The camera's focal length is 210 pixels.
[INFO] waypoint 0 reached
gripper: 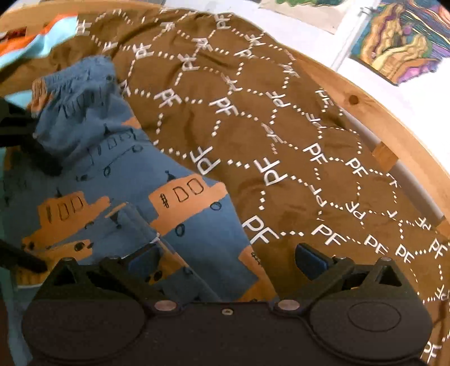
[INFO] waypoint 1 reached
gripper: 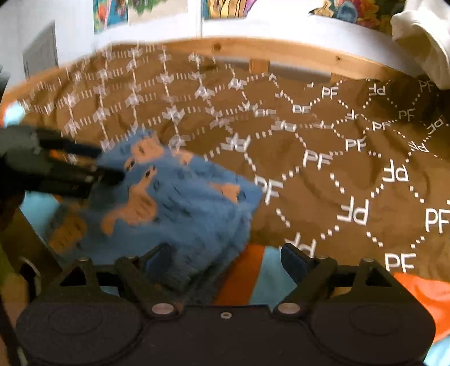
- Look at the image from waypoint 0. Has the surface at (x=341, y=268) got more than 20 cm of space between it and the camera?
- No
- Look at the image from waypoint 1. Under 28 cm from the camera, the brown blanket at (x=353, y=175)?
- Yes
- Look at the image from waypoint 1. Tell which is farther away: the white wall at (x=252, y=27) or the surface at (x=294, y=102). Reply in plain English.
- I think the white wall at (x=252, y=27).
